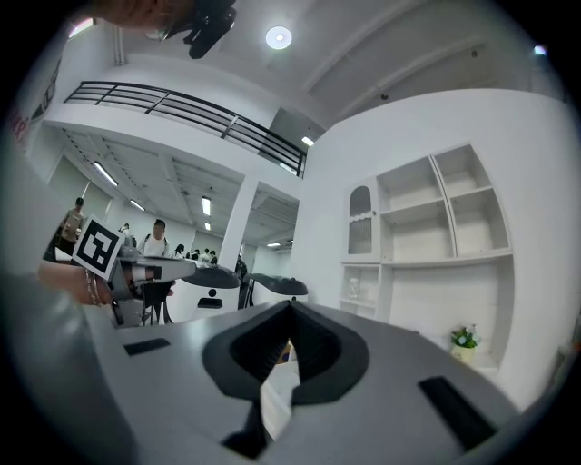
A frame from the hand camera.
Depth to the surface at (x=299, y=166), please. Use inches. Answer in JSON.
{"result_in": 110.4}

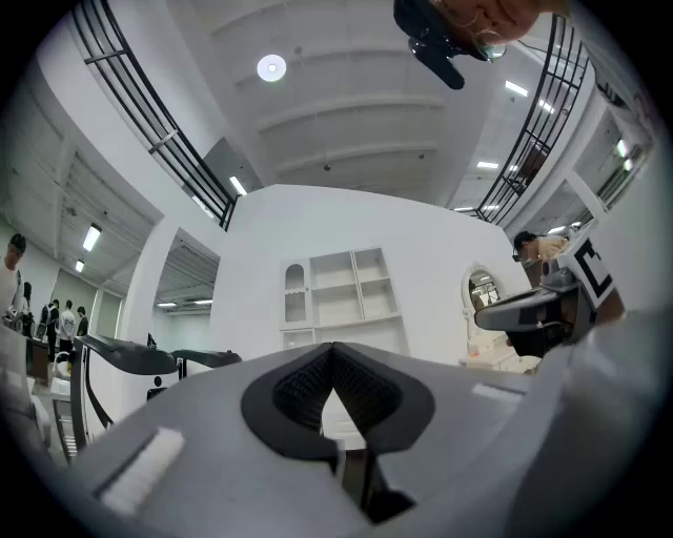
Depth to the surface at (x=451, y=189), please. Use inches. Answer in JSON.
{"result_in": 165.2}

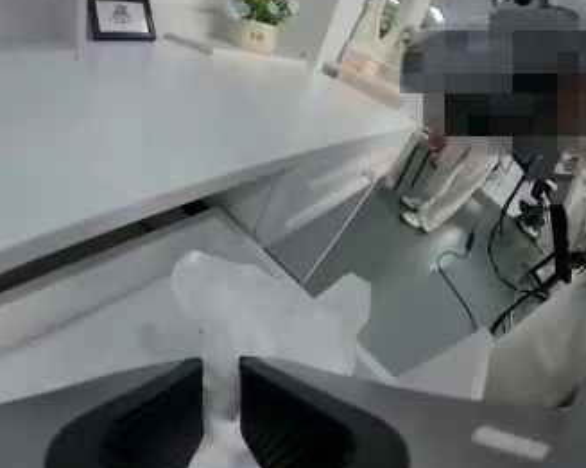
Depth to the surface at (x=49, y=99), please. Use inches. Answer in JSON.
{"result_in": 7.2}

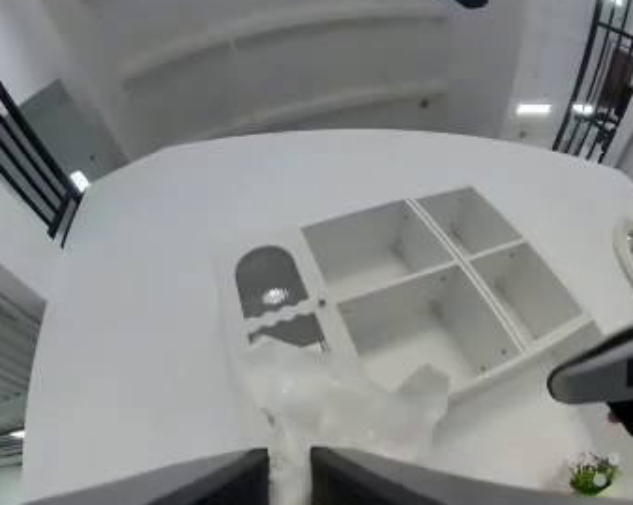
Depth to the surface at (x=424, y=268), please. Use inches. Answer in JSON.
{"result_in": 39.8}

